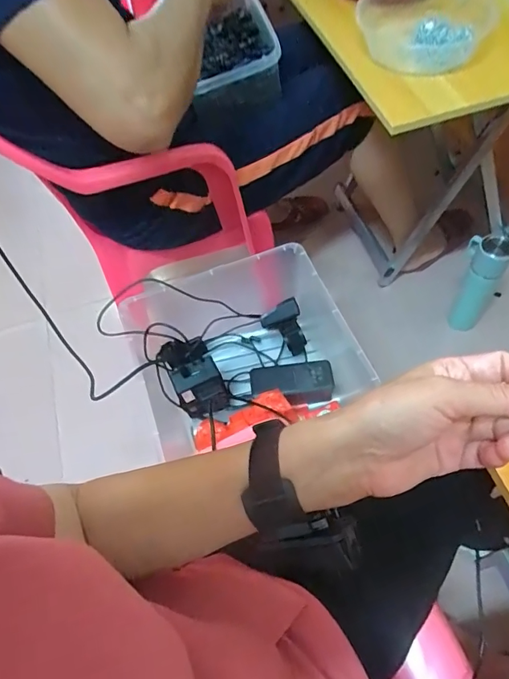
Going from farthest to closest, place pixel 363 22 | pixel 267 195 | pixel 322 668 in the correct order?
1. pixel 267 195
2. pixel 363 22
3. pixel 322 668

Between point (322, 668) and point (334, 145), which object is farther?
point (334, 145)

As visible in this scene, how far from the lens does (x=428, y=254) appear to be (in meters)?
1.084

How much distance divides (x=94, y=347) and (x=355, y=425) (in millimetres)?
1105

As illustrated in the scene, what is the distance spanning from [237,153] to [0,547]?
0.812m

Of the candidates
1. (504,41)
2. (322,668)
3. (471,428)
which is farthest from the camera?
(504,41)

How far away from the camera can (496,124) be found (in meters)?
0.785

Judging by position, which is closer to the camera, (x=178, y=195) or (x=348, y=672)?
(x=348, y=672)

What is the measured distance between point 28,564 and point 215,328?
57.8cm

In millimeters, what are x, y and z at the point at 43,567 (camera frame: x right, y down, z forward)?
(-98, 108, 212)

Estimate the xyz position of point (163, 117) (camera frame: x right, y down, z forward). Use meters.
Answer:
(-0.088, -0.222, 0.470)

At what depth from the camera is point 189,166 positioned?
65.5 cm

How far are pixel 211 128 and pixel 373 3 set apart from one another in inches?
12.18

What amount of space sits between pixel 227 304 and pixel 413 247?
0.532 m

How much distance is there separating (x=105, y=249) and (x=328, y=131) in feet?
1.508

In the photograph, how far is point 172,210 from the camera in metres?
0.731

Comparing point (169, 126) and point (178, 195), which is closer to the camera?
point (169, 126)

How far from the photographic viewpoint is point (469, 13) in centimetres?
72.8

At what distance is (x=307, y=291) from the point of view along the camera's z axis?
0.772 metres

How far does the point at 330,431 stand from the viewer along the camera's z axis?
243mm

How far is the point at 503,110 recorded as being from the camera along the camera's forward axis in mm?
781

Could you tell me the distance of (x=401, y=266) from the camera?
108.7cm

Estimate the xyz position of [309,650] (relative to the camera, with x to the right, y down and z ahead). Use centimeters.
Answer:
(4.2, 23.2, 31.2)
